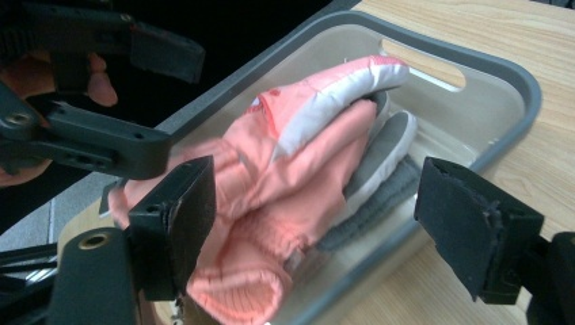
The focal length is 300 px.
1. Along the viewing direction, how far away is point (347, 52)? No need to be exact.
0.29 m.
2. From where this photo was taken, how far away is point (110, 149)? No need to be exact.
0.09 m.
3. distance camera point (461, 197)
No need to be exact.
0.08 m.
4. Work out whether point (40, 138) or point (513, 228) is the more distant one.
Point (40, 138).
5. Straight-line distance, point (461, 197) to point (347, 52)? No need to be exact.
0.25 m.
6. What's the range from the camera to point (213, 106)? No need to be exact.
0.27 m.
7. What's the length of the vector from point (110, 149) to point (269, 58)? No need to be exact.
0.20 m.
